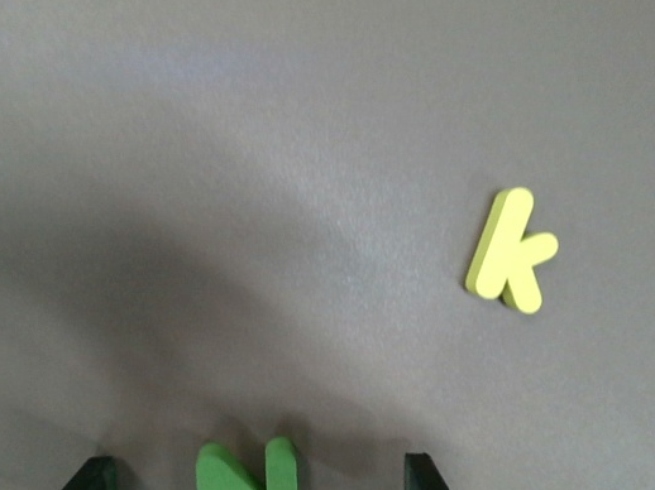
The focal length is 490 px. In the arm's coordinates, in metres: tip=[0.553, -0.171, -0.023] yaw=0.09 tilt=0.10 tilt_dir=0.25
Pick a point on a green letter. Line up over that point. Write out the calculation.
Green letter: at (228, 489)
Where the gripper would land: (261, 464)
Error right in the picture ≈ -0.011 m
Error up in the picture ≈ 0.003 m
Picture right, in the arm's axes = (cos(yaw), sin(yaw)) = (cos(0.09), sin(0.09)) = (0.996, 0.090)
Picture up, in the arm's axes = (-sin(yaw), cos(yaw)) = (-0.090, 0.996)
Move = error right × picture right + error up × picture up = -0.011 × (0.996, 0.090) + 0.003 × (-0.090, 0.996) = (-0.011, 0.002) m
Target = tip + move = (0.553, -0.171) + (-0.011, 0.002) = (0.542, -0.169) m
Length of the move = √((-0.011)² + 0.002²) = 0.011 m
Lined up to begin with (within 0.02 m)? 0.011 < 0.02, so yes
